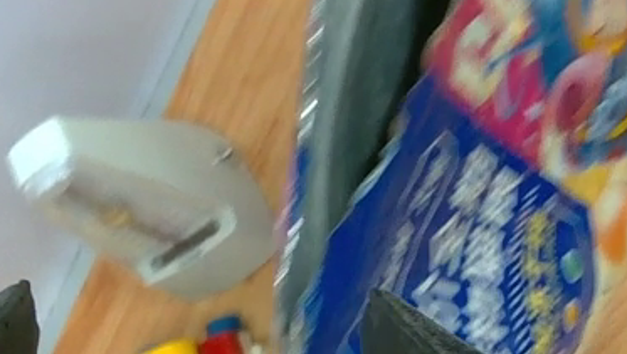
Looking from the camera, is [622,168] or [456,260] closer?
[456,260]

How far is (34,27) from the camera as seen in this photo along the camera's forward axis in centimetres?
46.8

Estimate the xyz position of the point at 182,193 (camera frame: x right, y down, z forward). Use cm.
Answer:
(-8.1, 1.0, 43.9)

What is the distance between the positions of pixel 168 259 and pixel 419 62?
31.7 centimetres

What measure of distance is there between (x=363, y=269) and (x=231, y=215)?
284 mm

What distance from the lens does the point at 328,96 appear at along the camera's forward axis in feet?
0.621

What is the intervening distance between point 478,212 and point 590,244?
96 mm

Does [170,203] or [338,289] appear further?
[170,203]

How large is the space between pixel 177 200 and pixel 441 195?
0.242 meters

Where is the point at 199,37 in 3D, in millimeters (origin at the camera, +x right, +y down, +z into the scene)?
(-94, -113, 590)

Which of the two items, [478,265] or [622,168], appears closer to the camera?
[478,265]

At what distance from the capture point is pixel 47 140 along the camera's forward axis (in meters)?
0.367

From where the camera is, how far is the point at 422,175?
21.5 centimetres

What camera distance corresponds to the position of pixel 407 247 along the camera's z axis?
0.725ft

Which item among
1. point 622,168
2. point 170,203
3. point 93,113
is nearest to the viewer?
point 622,168

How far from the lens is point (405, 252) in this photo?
0.723 feet

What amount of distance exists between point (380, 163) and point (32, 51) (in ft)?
1.177

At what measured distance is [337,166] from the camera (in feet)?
0.612

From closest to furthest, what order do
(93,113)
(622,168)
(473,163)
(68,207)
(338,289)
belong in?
1. (338,289)
2. (473,163)
3. (622,168)
4. (68,207)
5. (93,113)

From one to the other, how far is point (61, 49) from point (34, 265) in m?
0.177

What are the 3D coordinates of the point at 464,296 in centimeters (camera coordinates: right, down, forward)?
(5.0, 4.1, 25.4)

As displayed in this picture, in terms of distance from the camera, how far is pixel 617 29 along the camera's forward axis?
284 mm

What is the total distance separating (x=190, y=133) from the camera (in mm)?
505
